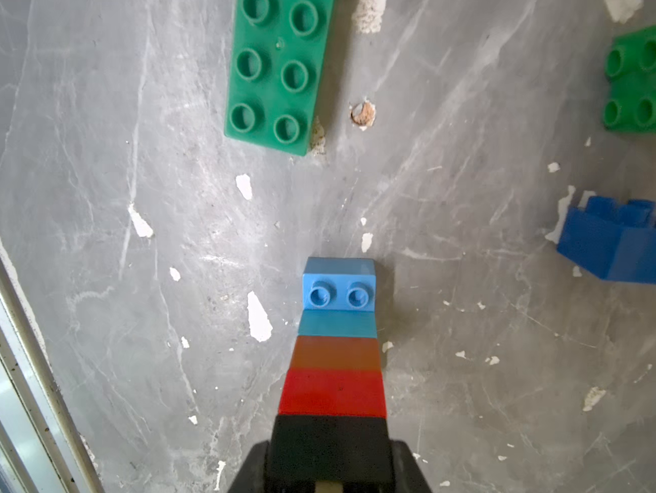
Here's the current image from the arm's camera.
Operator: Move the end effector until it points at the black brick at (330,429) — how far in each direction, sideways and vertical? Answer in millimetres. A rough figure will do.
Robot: 1 millimeter right / 12 millimeters up
